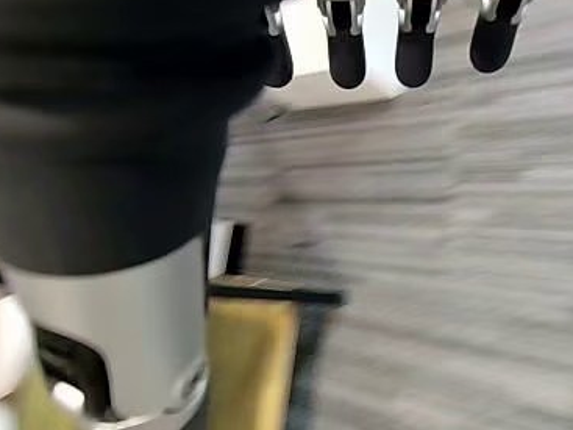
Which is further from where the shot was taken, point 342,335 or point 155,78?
point 342,335

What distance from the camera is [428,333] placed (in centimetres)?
67.5

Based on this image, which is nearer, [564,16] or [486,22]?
[486,22]

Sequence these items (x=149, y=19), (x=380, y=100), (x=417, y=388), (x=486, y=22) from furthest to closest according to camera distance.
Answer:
(x=380, y=100) → (x=417, y=388) → (x=486, y=22) → (x=149, y=19)

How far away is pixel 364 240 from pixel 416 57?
615mm

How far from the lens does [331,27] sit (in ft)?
0.52

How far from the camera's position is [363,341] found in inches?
29.19

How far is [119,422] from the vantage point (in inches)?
3.22

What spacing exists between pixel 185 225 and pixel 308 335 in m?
0.77

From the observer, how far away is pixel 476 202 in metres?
0.66

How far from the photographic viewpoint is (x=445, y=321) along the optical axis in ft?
2.17

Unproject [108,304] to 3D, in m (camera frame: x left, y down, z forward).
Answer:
(0.023, 0.011, 0.066)

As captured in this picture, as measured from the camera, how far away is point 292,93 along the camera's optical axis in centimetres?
86.3

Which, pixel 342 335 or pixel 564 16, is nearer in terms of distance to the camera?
pixel 564 16

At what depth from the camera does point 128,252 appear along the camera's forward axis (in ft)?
0.20

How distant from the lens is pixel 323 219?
83.8 cm

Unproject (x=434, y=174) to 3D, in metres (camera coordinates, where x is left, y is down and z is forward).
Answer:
(-0.219, -0.060, 0.711)

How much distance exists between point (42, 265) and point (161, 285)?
0.01 meters

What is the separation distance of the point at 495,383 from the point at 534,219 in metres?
0.21

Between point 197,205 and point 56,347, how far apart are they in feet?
0.09

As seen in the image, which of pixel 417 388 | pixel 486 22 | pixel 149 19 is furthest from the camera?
pixel 417 388

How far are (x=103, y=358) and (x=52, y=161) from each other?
0.03 metres

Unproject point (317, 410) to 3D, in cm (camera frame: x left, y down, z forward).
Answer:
(-4.8, 29.6, 77.1)
